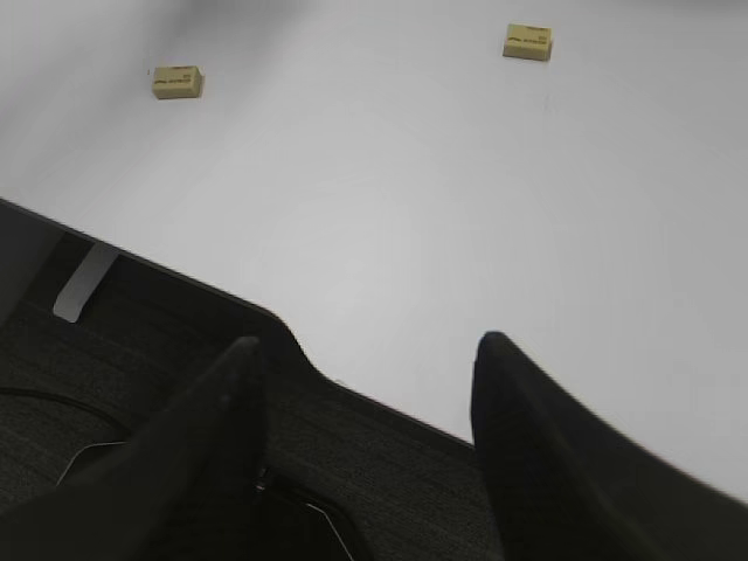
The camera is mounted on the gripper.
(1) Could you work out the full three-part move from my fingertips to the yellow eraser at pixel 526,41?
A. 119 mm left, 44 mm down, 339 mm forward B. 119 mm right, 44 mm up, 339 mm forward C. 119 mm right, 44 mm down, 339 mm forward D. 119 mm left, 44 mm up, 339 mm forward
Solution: B
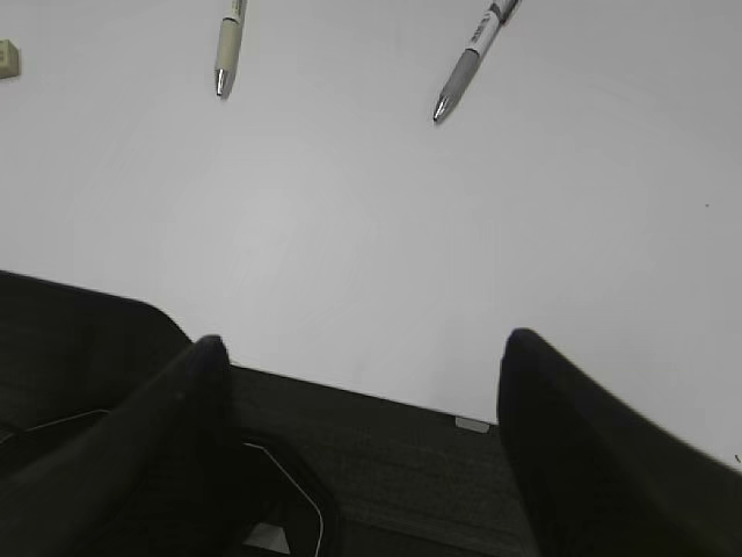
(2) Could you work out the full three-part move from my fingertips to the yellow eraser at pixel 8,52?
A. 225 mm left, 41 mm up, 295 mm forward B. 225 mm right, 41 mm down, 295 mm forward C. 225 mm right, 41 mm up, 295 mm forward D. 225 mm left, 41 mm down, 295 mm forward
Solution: A
